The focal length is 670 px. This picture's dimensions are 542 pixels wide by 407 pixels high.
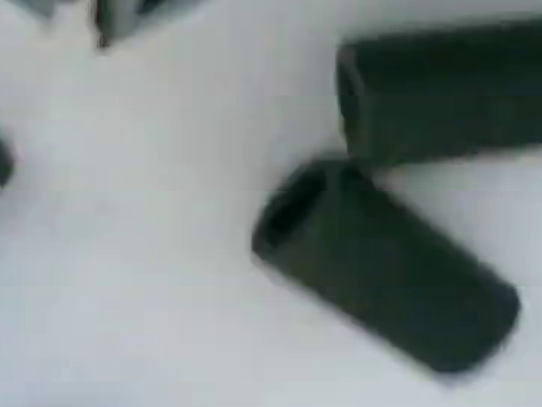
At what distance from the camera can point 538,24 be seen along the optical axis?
164 millimetres

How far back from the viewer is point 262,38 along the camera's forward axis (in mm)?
170

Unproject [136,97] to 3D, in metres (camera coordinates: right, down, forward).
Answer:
(-0.036, -0.028, 0.181)

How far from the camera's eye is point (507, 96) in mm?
159

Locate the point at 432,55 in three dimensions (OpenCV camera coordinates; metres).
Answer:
(0.038, -0.035, 0.160)

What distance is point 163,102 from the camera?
7.19 inches

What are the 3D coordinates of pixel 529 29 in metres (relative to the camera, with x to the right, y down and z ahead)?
(0.062, -0.042, 0.163)

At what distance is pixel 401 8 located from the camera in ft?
0.549

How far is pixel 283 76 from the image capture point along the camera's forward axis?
0.586 feet

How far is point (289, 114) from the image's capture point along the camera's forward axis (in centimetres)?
18.7

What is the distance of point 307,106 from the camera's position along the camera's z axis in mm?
186

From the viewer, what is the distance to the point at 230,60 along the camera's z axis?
17.4 cm
